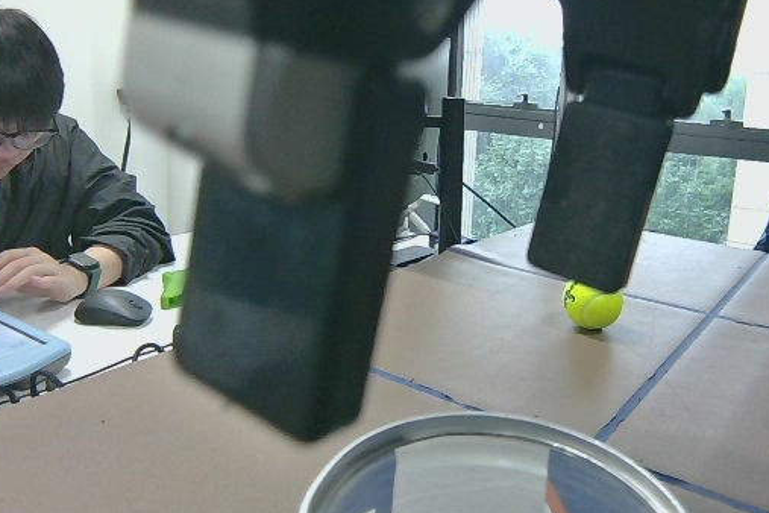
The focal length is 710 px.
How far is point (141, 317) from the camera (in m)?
1.012
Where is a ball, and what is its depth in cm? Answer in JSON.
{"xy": [595, 310], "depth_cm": 78.7}
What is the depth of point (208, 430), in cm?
55.4
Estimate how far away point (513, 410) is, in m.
0.612
